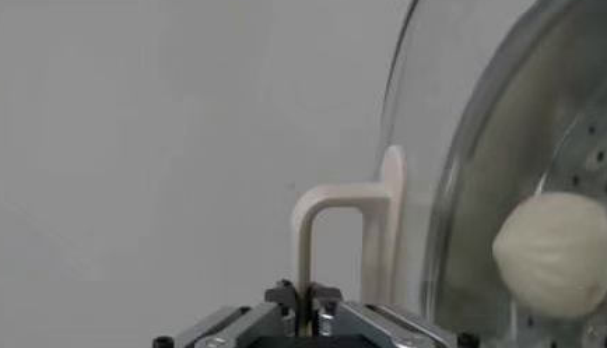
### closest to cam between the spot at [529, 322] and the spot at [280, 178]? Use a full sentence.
In this photo, of the spot at [529, 322] and the spot at [280, 178], the one closer to the camera is the spot at [529, 322].

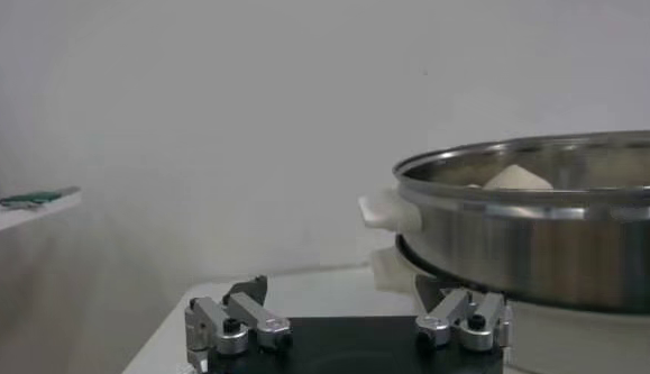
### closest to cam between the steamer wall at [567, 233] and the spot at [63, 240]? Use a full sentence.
In this photo, of the steamer wall at [567, 233] and the spot at [63, 240], the one closer to the camera is the steamer wall at [567, 233].

